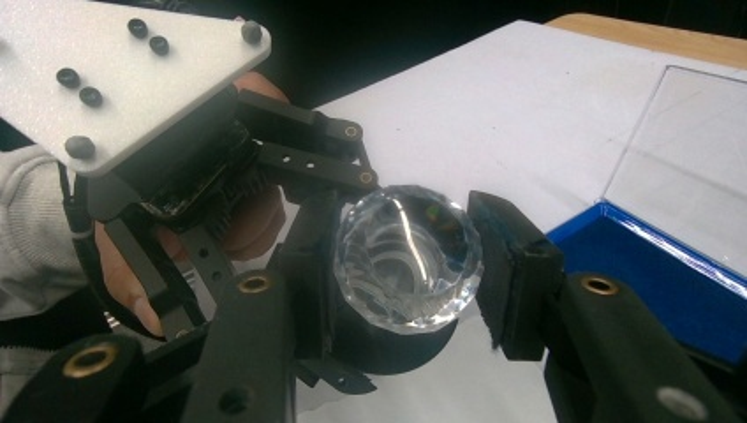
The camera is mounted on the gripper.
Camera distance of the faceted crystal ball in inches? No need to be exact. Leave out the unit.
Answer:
4
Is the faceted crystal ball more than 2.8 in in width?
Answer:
No.
